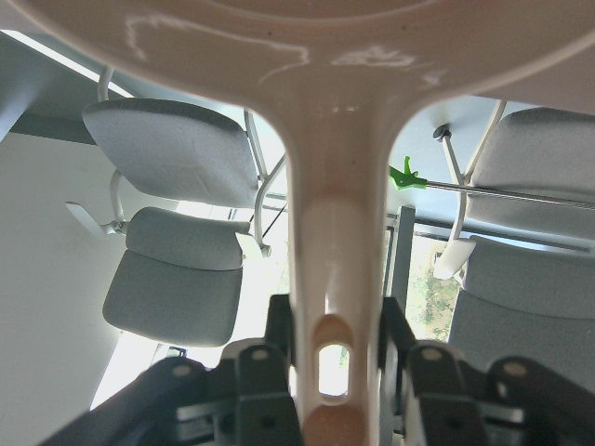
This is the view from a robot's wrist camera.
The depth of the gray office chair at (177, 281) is 1.379 m.
